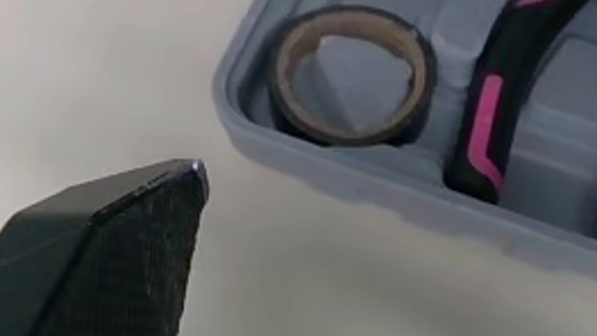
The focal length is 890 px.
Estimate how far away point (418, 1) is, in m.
0.247
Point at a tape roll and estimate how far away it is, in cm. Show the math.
Pixel: (350, 21)
Edges: (271, 76), (434, 76)
Size in the image = 434 - 271 = 163 px
Physical size ≈ 4.1 cm
Distance from the camera = focal length * physical size / size in the image = 890 * 4.1 / 163 = 22.4 cm
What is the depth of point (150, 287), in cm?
8.3
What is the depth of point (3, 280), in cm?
6.7
